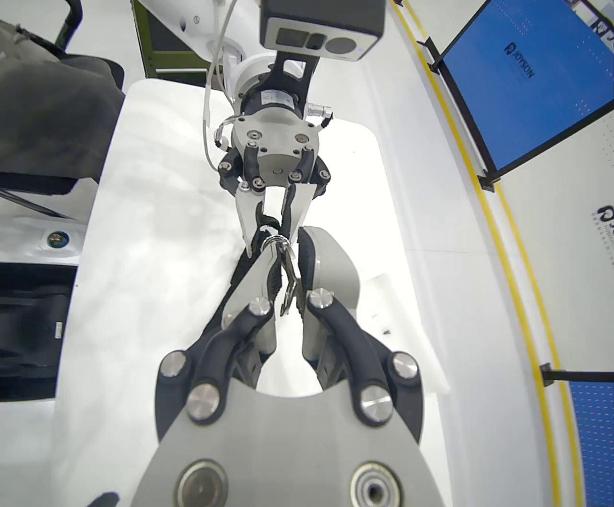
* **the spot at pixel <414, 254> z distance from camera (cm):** 132.9
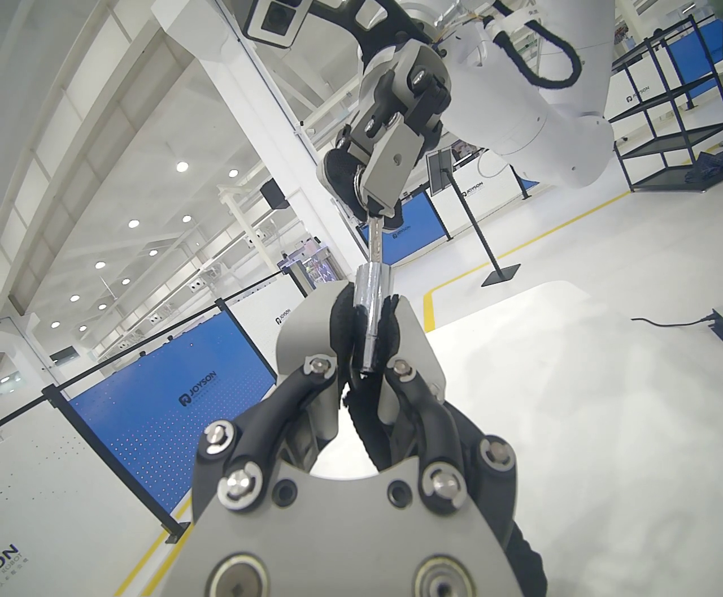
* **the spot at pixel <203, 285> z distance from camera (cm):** 587.6
